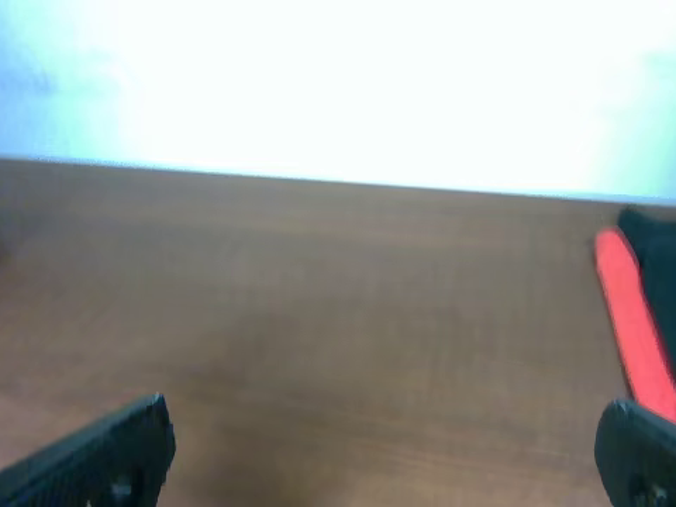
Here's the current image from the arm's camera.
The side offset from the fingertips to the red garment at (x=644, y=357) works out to 23.5 cm to the right.
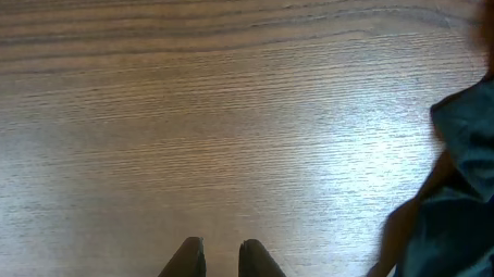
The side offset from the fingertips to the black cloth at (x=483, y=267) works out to 18.5 cm to the right.
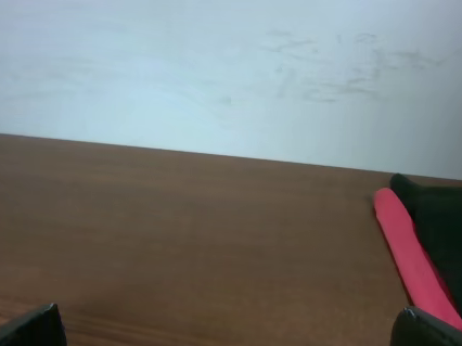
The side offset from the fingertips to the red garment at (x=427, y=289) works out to 20.1 cm to the right.
